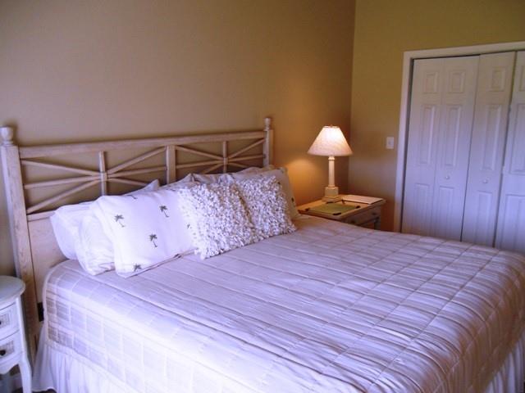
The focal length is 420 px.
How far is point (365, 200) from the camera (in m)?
4.042
